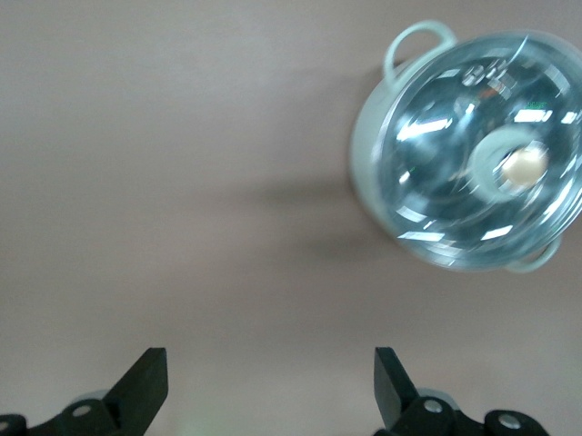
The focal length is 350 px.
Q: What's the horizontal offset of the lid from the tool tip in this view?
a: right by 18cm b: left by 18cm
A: a
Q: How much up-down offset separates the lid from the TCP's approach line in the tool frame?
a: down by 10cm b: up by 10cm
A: b
